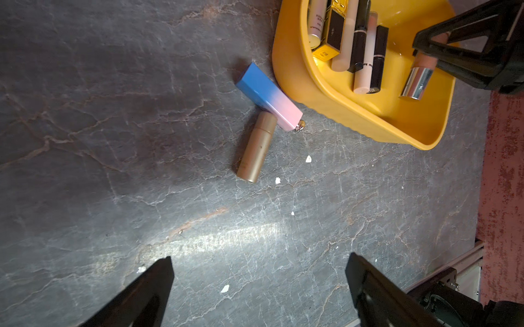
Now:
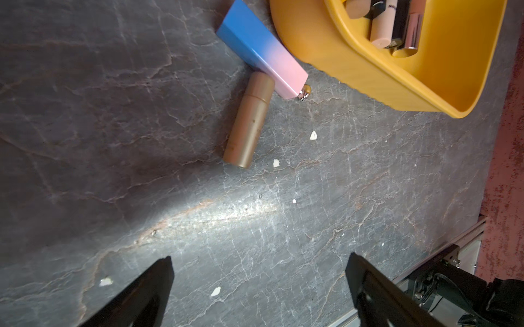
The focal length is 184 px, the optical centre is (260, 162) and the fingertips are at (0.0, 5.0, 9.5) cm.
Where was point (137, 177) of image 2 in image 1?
[173, 187]
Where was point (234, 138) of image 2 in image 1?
[245, 160]
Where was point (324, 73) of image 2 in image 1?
[315, 111]
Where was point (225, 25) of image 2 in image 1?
[242, 80]
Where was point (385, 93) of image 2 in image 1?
[363, 127]
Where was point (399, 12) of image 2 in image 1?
[376, 69]
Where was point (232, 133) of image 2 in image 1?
[244, 156]
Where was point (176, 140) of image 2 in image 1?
[203, 160]
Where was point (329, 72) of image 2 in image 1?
[317, 110]
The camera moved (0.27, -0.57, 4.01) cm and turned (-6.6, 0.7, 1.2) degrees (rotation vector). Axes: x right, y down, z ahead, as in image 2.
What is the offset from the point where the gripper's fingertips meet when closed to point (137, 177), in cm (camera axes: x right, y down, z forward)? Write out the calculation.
Match in image 1: (173, 187)
Lens distortion: small
With the camera's turn undone = (173, 187) rotated by (6.6, -0.7, -1.2) degrees = (171, 168)
Shift in x = 171 - 137 = 34 px
Pixels from centre = 171 - 260 = -89 px
Depth = (focal length · move right - pixels from centre · move ahead) / shift = (184 · 0.27 - (-89) · 4.01) / 34 = (49.68 - (-356.89)) / 34 = 406.57 / 34 = 12.0 cm
Right of the camera = (x - centre x) · depth / focal length = (137 - 260) · 12.0 / 184 = -8.0 cm
Down from the camera = (y - centre y) · depth / focal length = (177 - 162) · 12.0 / 184 = 1.0 cm
Offset = (right, down, depth) - fingertips = (-8.0, 1.0, 12.0) - (0.0, 5.0, 9.5) = (-8.0, -4.0, 2.5) cm
Between the fingers? no
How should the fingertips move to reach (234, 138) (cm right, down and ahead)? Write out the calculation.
Match in image 1: (245, 160)
Lens distortion: small
With the camera's turn undone = (245, 160) rotated by (6.6, -0.7, -1.2) degrees = (242, 139)
Shift in x = 242 - 234 = 8 px, too small to triangulate
Depth by eye ≈ 13.1 cm
Right of the camera = (x - centre x) · depth / focal length = (234 - 260) · 13.1 / 184 = -1.9 cm
Down from the camera = (y - centre y) · depth / focal length = (138 - 162) · 13.1 / 184 = -1.7 cm
Offset = (right, down, depth) - fingertips = (-1.9, -1.7, 13.1) - (0.0, 5.0, 9.5) = (-1.9, -6.7, 3.6) cm
Between the fingers? no
